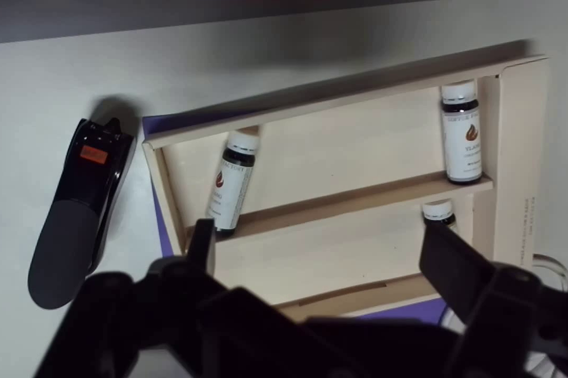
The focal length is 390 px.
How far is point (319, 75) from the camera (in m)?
0.28
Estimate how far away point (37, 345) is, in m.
0.33
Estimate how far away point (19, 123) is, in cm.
26.8
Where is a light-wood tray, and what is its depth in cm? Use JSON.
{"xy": [346, 152], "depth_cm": 30.2}
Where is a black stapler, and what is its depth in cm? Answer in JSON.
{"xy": [78, 215], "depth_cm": 23.5}
